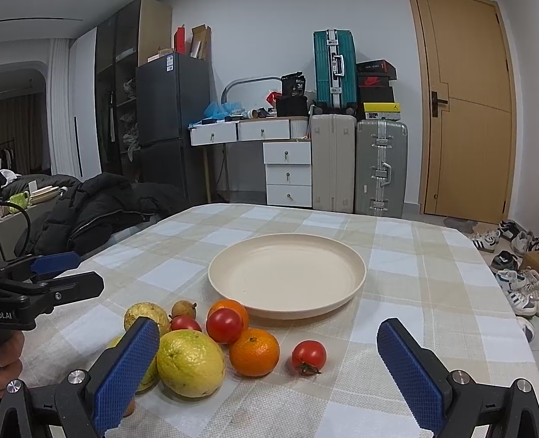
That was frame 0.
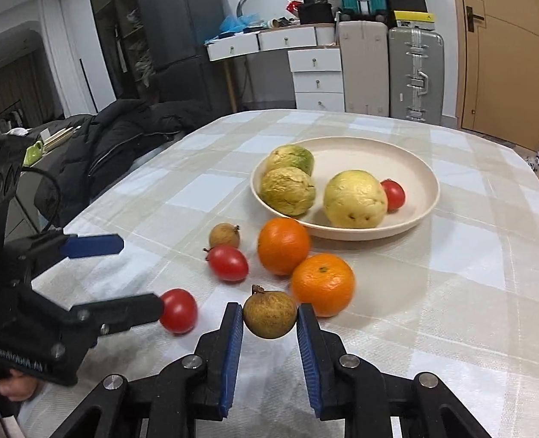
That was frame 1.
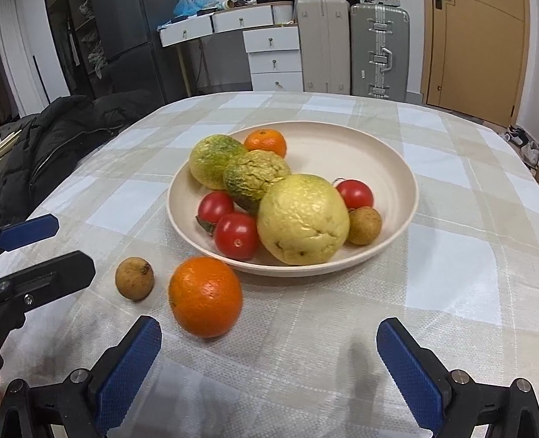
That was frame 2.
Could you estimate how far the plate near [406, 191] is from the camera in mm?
approximately 185 mm
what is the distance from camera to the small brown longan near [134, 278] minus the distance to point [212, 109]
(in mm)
approximately -272 mm
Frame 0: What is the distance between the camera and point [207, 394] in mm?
approximately 157 mm
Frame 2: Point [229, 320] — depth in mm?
approximately 123 mm
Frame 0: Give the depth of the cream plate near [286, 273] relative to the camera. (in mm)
approximately 337 mm
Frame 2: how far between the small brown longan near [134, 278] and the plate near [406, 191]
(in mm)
approximately 202 mm
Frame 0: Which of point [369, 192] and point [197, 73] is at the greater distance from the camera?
point [197, 73]
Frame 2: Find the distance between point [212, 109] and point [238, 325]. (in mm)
approximately 380 mm
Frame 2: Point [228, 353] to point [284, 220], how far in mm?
approximately 77 mm
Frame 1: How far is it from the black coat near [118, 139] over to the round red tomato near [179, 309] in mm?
approximately 685 mm
